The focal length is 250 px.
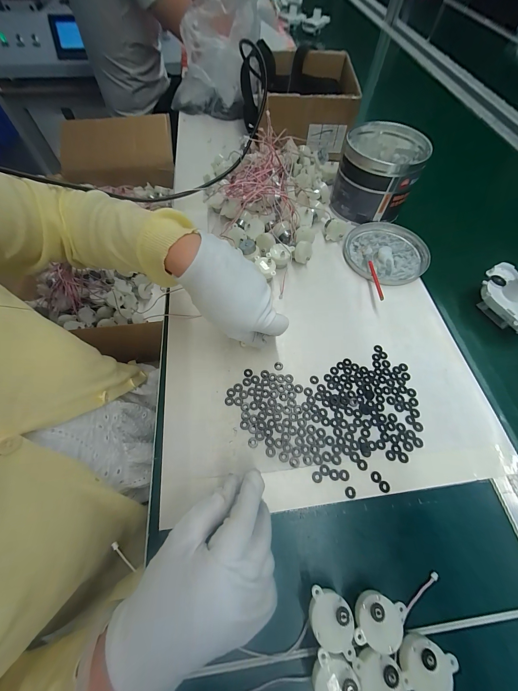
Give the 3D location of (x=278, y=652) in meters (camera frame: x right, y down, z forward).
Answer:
(0.016, 0.244, 0.201)

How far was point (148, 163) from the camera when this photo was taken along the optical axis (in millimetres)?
601

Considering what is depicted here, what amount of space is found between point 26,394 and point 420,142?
58.4 centimetres

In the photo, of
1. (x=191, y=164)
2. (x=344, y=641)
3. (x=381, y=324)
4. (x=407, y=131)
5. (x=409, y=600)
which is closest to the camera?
(x=344, y=641)

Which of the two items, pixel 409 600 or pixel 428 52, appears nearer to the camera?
pixel 409 600

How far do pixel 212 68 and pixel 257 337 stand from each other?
655 millimetres

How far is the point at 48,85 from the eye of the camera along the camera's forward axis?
100.9cm

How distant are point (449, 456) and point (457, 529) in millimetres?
66

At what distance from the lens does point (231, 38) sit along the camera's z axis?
0.493 meters

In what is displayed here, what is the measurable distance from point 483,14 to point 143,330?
78.64 inches

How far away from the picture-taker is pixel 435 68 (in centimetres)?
88.1

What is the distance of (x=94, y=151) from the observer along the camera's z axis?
597mm

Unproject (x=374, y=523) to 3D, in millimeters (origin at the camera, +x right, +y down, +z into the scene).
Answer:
(111, 172, 243)

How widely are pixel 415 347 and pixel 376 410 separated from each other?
0.352 feet

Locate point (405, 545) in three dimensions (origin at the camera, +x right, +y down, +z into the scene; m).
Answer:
(0.136, 0.186, 0.235)

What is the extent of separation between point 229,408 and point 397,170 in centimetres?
41.0

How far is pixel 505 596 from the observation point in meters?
0.221

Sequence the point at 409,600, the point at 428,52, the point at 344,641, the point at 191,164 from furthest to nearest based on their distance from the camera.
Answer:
the point at 428,52 → the point at 191,164 → the point at 409,600 → the point at 344,641

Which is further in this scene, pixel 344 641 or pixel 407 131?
pixel 407 131

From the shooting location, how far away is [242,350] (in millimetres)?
324

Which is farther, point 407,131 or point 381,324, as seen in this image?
point 407,131

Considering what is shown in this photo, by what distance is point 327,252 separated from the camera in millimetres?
416

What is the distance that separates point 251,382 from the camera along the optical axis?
306 mm
